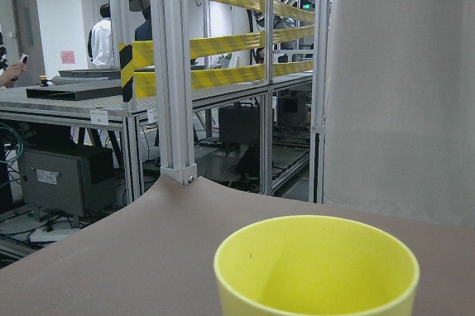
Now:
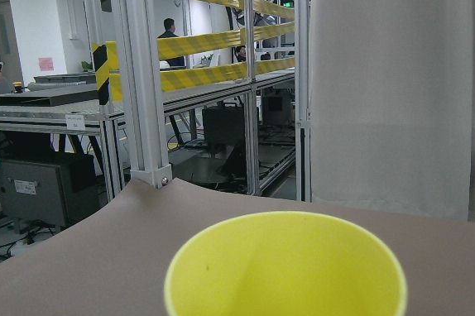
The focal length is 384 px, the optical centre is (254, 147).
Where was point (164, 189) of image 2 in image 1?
[190, 186]
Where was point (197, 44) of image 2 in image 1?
[218, 45]
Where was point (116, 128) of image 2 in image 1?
[137, 124]
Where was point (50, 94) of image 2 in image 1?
[75, 89]
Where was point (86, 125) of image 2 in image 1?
[109, 120]
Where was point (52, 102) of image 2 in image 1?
[77, 97]
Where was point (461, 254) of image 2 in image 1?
[459, 257]
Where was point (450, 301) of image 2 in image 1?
[446, 297]
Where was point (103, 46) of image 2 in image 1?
[129, 46]
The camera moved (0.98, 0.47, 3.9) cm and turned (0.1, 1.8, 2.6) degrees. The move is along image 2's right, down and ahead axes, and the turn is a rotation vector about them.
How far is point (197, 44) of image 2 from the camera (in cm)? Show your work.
Match in image 1: (218, 45)
Lens distortion: small
Corrected for the turn = (218, 45) rotated by (-0.1, -1.8, -2.6) degrees = (201, 47)
Disparity in x = 201 − 197 = 4 px, too small to triangulate
Depth by eye ≈ 166.6 cm
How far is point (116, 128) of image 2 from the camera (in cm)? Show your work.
Match in image 1: (137, 124)
Lens distortion: small
Corrected for the turn = (137, 124) rotated by (-0.1, -1.8, -2.6) degrees = (123, 130)
Disparity in x = 123 − 116 = 7 px, too small to triangulate
Depth by eye ≈ 119.8 cm
